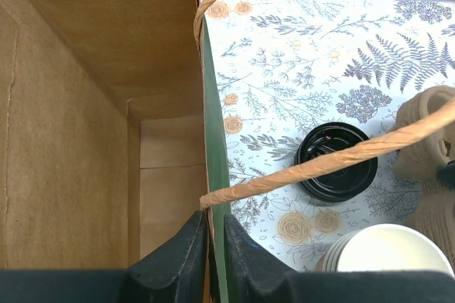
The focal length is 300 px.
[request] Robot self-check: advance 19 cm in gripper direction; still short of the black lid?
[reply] nope
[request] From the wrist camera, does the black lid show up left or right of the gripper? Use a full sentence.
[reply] To reach the black lid, the hand has to go right.
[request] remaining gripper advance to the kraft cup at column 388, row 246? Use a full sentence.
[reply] The fingertips would come level with the kraft cup at column 388, row 246 after a forward move of 3.4 cm.
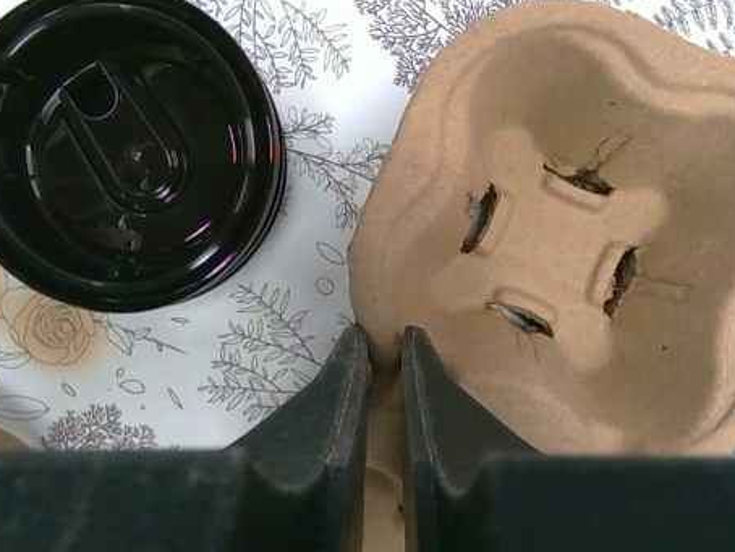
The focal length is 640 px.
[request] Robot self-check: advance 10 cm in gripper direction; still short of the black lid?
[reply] nope
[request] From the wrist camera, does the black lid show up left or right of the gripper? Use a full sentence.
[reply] To reach the black lid, the hand has to go left.
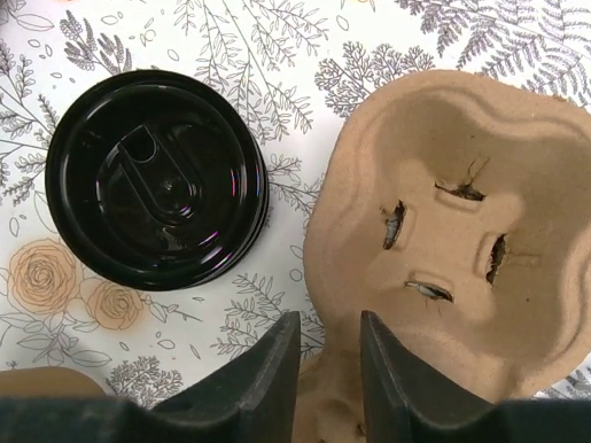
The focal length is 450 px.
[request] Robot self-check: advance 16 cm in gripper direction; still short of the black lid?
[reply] nope
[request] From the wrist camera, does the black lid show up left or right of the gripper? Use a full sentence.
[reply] To reach the black lid, the hand has to go left.
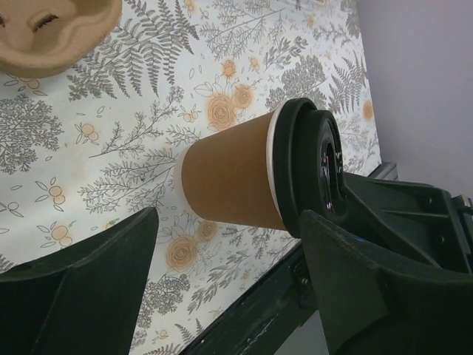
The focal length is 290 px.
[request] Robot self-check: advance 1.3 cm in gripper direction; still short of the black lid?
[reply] yep
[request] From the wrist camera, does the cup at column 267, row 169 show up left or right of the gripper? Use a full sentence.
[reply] To reach the cup at column 267, row 169, the hand has to go right.
